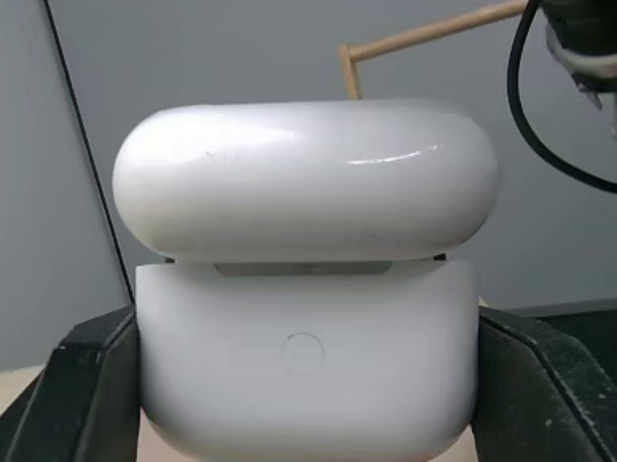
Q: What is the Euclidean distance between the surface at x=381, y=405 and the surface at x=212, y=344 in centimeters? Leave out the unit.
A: 2.4
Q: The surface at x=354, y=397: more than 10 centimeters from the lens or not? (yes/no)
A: No.
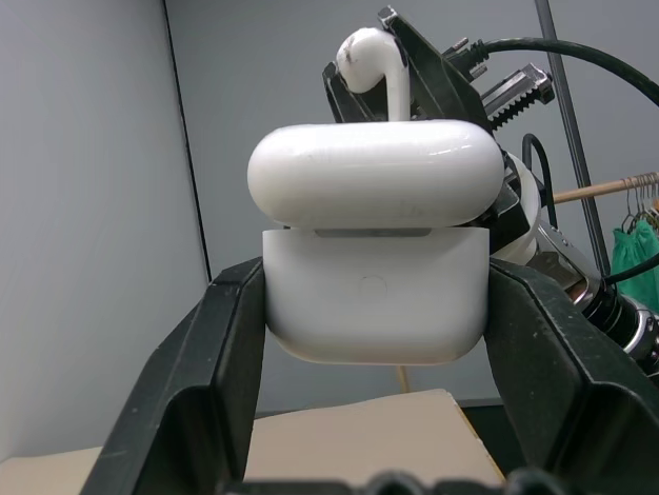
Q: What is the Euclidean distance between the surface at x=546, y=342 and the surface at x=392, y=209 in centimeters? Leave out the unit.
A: 3.6
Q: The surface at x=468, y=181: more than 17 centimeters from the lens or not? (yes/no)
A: No.
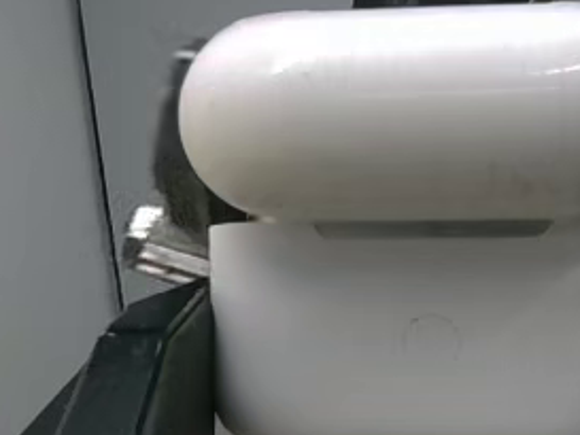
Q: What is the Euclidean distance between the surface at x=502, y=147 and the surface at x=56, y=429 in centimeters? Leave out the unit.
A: 4.5
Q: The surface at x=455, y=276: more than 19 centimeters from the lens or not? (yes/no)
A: No.
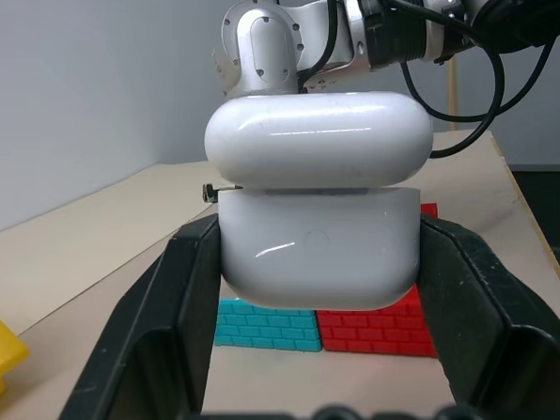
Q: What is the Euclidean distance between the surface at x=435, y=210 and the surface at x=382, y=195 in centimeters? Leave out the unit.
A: 24.0
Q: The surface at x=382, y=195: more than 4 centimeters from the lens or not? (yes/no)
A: Yes.
